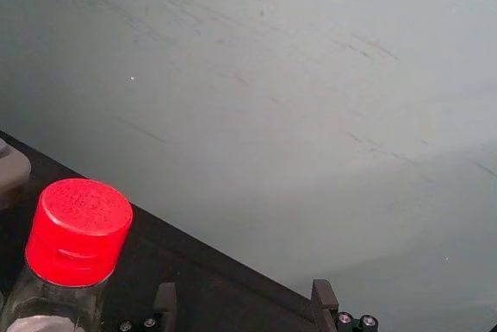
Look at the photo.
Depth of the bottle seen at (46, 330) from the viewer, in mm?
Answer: 114 millimeters.
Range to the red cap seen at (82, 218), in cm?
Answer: 10 centimeters.
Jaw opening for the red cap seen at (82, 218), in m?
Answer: 0.03 meters.
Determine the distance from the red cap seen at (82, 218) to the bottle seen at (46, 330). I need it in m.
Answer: 0.05 meters.
